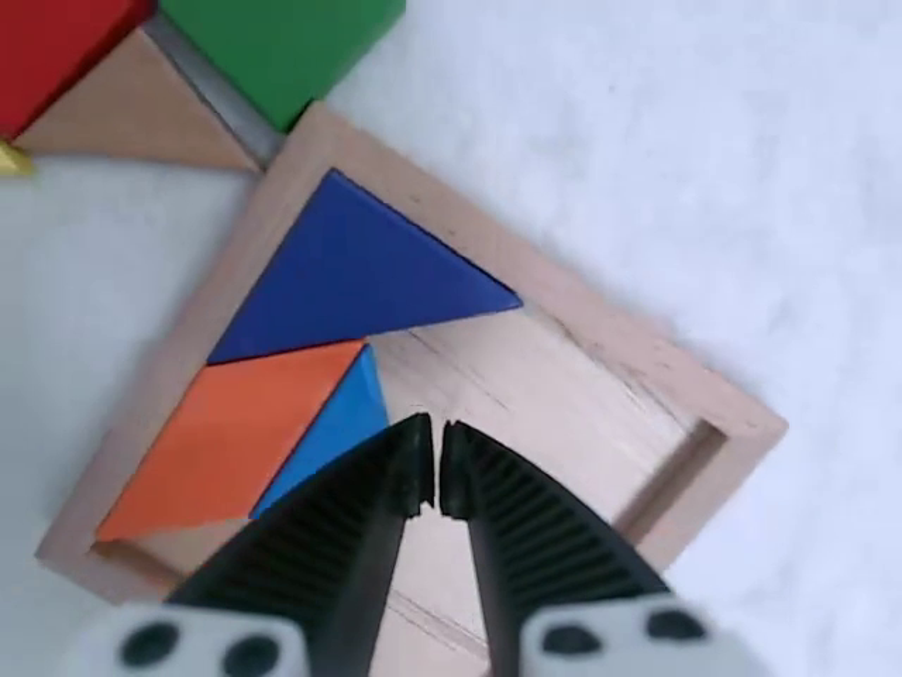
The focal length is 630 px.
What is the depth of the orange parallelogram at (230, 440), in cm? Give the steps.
Physical size ≈ 2.4 cm
Opposite edges: (180, 406), (276, 472)
Size in the image = √((276 − 180)² + (472 − 406)²) = 116 px
Distance = focal length × physical size ÷ size in the image = 630 × 2.4 ÷ 116 = 13.0 cm
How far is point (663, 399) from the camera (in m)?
0.140
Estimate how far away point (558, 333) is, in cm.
13.5
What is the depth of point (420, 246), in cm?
12.3
